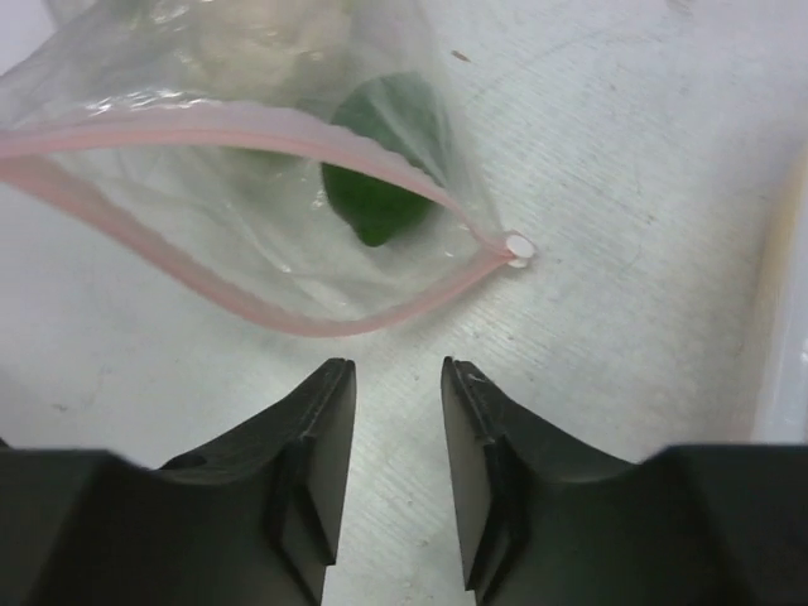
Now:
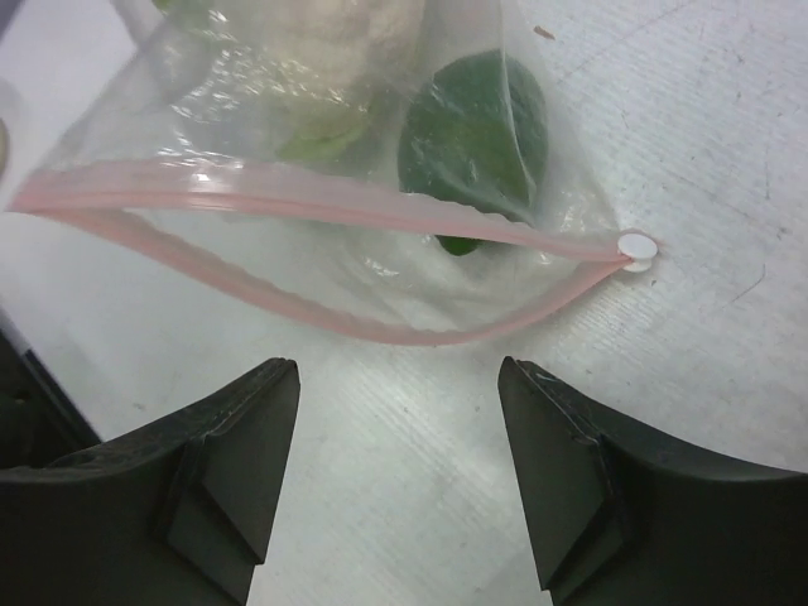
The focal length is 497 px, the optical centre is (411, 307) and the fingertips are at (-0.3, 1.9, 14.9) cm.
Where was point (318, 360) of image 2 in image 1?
[247, 359]
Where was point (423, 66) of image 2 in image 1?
[346, 79]
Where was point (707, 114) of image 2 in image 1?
[591, 127]
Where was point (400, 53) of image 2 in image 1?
[326, 64]
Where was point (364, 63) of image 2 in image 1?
[293, 69]
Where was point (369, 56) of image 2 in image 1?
[298, 63]
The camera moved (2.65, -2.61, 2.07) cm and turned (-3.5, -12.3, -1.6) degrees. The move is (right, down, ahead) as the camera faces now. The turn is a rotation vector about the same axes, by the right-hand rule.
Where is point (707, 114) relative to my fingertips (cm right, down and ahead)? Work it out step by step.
In image 1: (591, 127)
Lens distortion: small
Without the rotation = (591, 127) rotated by (3.5, 12.3, 1.6) degrees = (738, 76)
Parallax in y = 76 - 114 = -38 px
Pixels from centre = 76 - 307 = -231 px
Depth = (focal length × move down - pixels from centre × move ahead) / parallax = (497 × (-2.61) - (-231) × 2.07) / (-38) = (-1297.17 - (-478.17)) / (-38) = -819 / (-38) = 21.6 cm
Right of the camera ≈ 13.0 cm
Down from the camera ≈ -8.6 cm
Offset = (right, down, depth) - fingertips = (13.0, -8.6, 21.6) - (-0.3, 1.9, 14.9) = (13.3, -10.5, 6.7) cm
Between the fingers? no
